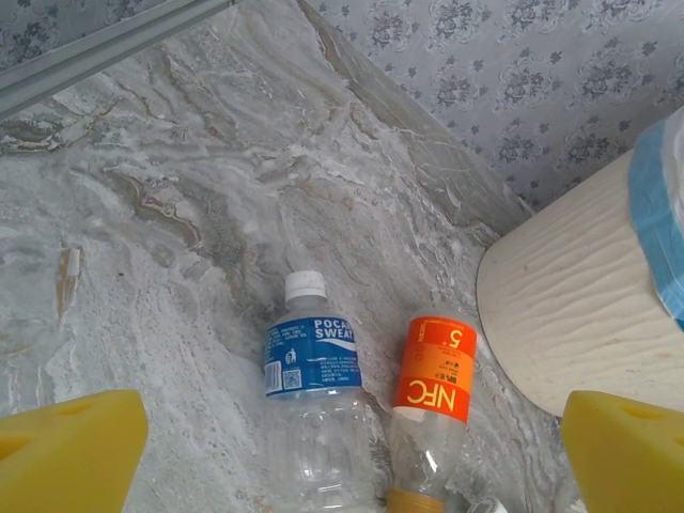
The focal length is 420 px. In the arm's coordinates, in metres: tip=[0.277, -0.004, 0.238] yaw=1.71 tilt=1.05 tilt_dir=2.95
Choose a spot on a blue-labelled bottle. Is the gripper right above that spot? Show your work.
Blue-labelled bottle: pixel (312, 358)
Going straight down, the gripper lands at: (176, 465)
Error right in the image ≈ 0.063 m
Error up in the image ≈ 0.063 m
Image right, in the arm's axes = (cos(yaw), sin(yaw)) = (cos(1.71), sin(1.71)) = (-0.139, 0.990)
Image up, in the arm's axes = (-sin(yaw), cos(yaw)) = (-0.990, -0.139)
Move = error right × image right + error up × image up = 0.063 × (-0.139, 0.990) + 0.063 × (-0.990, -0.139) = (-0.071, 0.054) m
Goal = tip + move = (0.277, -0.004) + (-0.071, 0.054) = (0.206, 0.050) m
Length of the move = √((-0.071)² + 0.054²) = 0.089 m
Lined up (within 0.02 m)? 0.089 ≥ 0.02, so no
